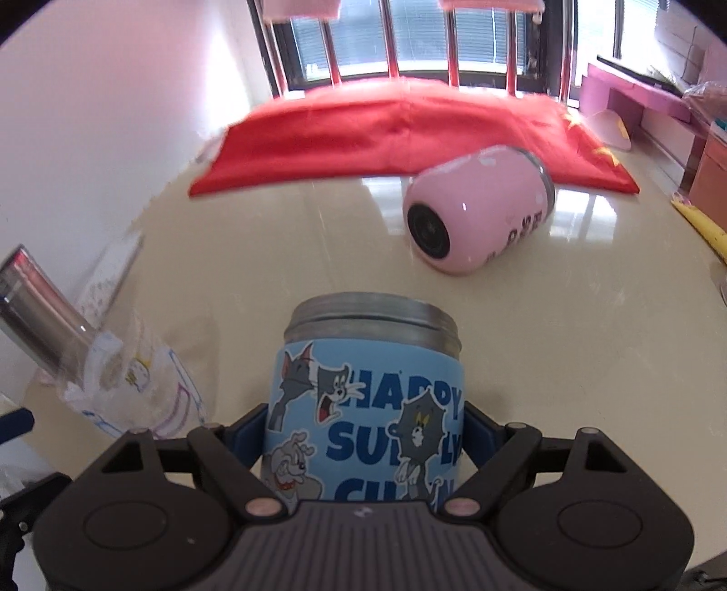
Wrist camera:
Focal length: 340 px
Question: Can you tell me whether the table seen at x=318, y=255 or pixel x=338, y=341 is closer to the camera? Reply in plain English.
Answer: In the comparison between the table seen at x=318, y=255 and pixel x=338, y=341, the closer to the camera is pixel x=338, y=341.

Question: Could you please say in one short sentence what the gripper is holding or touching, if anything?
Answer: The gripper has a blue cup with cartoon characters on it between its fingers.

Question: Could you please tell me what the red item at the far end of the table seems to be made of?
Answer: Fabric

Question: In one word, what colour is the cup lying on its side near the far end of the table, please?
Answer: Pink

